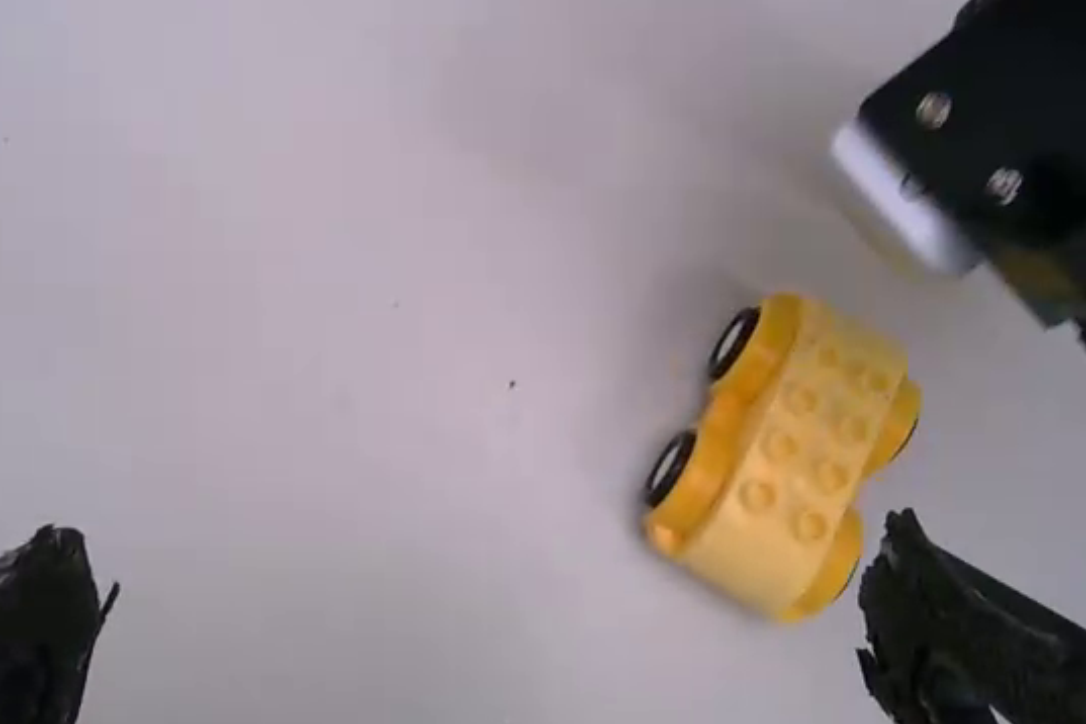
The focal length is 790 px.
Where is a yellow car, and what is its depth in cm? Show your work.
Position in the image: (816, 403)
Endpoints: (719, 586), (854, 324)
Size in pixels = √((854 − 719)² + (586 − 324)²) = 295 px
True size ≈ 8.9 cm
Distance from the camera = focal length × true size ÷ size in pixels = 790 × 8.9 ÷ 295 = 23.8 cm
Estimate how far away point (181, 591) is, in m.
0.242
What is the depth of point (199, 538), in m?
0.247
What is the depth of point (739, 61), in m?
0.311
